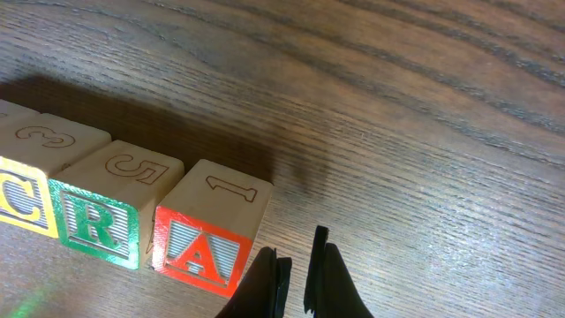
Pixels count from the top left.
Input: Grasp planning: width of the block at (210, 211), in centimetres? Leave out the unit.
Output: 3.1
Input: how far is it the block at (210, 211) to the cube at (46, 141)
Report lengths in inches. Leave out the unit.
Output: 2.5
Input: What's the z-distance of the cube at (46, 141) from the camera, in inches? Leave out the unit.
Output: 3.8
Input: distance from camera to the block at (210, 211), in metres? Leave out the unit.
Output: 0.089
